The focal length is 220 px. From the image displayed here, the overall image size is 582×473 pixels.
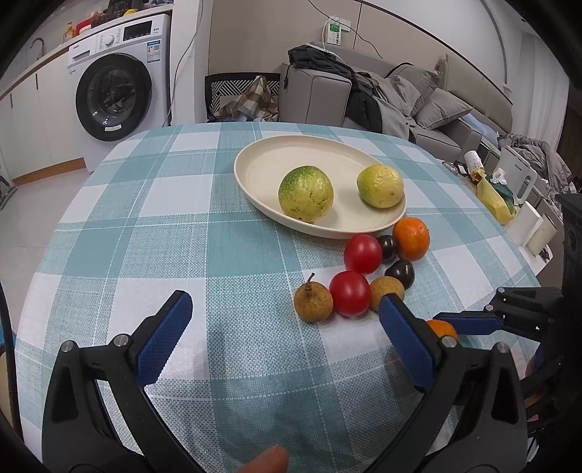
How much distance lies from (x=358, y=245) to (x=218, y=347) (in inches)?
4.81

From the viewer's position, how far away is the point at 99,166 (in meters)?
0.255

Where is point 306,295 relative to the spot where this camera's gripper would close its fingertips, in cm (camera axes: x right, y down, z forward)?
(1.4, 0.7, 0.3)

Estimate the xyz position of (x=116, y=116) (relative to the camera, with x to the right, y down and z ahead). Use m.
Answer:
(-0.882, -0.586, 0.814)

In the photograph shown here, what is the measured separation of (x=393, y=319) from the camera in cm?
9.1

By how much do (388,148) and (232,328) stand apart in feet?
1.433

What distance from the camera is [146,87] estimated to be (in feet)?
2.425

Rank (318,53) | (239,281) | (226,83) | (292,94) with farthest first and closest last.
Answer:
1. (226,83)
2. (292,94)
3. (318,53)
4. (239,281)

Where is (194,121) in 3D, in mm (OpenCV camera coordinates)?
(-470, -557, 1014)

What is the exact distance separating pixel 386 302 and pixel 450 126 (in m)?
1.754

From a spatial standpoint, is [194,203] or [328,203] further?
[194,203]

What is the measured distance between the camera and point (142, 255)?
161 mm

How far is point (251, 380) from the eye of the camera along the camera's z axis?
4.33 inches

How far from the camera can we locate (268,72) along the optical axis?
51.34 inches

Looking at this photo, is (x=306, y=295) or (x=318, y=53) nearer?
(x=306, y=295)

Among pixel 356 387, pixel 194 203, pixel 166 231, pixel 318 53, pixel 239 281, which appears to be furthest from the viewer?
pixel 318 53

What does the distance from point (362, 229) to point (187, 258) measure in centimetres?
16.2

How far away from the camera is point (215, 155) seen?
292mm

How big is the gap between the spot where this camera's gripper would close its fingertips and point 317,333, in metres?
0.043

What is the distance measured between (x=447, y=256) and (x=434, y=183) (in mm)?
191

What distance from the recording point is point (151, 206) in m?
0.206

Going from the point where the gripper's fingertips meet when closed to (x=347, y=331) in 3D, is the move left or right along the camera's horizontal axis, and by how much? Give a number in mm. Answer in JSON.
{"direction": "right", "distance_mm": 44}

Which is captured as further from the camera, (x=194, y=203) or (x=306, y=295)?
(x=194, y=203)

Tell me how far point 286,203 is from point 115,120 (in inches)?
46.84

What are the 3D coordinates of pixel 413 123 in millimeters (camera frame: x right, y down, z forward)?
(735, -594, 1020)

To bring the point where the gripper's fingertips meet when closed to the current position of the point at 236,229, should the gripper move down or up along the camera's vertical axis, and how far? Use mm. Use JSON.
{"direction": "up", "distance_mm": 33}

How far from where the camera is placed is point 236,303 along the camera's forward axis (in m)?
0.147
